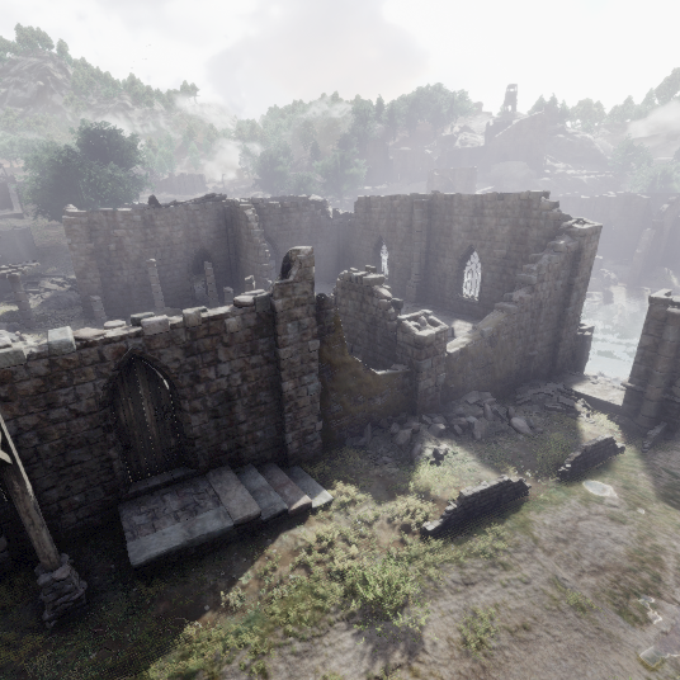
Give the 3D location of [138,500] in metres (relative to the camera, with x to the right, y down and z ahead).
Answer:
(-5.57, 4.45, 10.77)

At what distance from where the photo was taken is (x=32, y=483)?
30.2ft

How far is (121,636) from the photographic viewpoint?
305 inches

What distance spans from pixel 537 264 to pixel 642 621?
14.1 m

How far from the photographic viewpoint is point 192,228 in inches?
1117

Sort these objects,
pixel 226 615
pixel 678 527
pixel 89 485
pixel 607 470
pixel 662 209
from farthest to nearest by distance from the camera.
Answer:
1. pixel 662 209
2. pixel 607 470
3. pixel 678 527
4. pixel 89 485
5. pixel 226 615

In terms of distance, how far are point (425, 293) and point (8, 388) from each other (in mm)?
23959

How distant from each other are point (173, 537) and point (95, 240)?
22276 millimetres

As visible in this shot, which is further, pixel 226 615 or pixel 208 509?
pixel 208 509

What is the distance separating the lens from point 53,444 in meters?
9.28

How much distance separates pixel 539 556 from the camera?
9.90 m

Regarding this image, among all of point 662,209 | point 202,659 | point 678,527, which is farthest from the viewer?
point 662,209

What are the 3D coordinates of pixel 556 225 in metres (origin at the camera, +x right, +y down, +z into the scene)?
(10.27, -5.41, 20.13)

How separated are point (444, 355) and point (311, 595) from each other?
9837 millimetres

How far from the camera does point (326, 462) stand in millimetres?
13582

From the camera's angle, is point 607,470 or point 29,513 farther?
point 607,470

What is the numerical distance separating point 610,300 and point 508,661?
4430cm

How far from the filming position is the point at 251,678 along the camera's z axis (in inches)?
275

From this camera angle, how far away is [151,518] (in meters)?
10.1

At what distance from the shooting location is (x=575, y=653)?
302 inches

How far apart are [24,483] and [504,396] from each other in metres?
18.4

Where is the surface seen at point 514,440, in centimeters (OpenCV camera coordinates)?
(664, 389, 1558)
